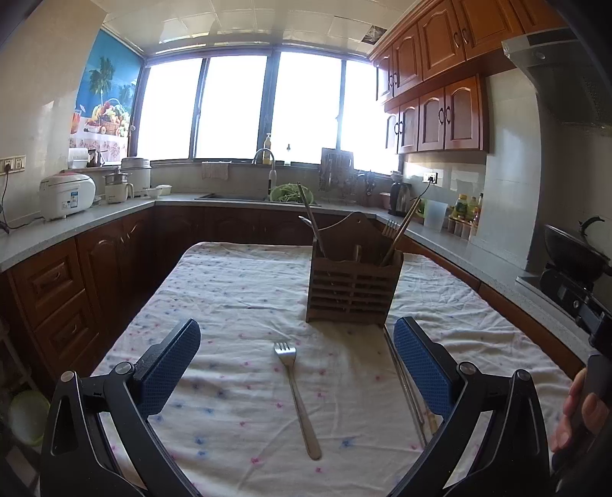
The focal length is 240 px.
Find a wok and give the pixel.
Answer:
[574,252]

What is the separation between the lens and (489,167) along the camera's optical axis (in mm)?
770

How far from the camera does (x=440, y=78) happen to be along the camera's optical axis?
33.83 inches

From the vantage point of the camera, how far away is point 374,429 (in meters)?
0.190

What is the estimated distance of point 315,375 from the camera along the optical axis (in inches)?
10.65

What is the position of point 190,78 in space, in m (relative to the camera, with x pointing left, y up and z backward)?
(0.997, 1.654, -1.658)

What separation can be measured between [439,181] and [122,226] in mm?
2088

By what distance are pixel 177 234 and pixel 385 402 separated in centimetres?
146.1

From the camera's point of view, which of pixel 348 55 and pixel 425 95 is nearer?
pixel 425 95

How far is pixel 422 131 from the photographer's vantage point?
124.7 cm

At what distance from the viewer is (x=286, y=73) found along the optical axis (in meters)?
1.738

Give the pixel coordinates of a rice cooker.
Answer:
[66,195]

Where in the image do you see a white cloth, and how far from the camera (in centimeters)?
(237, 290), 46.7 centimeters

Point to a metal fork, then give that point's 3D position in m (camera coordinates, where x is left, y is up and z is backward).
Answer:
[298,398], at (-0.005, -0.170, -0.234)

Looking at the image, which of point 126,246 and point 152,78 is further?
point 152,78

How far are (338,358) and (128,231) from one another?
1240 millimetres

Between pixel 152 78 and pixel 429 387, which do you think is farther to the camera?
pixel 152 78

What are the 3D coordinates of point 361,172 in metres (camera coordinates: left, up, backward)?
(-0.523, 0.617, -1.729)

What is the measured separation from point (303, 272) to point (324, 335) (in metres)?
0.243

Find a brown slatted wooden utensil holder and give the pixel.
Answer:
[353,285]

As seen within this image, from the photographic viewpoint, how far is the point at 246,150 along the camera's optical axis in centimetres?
195.0

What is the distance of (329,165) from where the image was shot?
5.498 feet
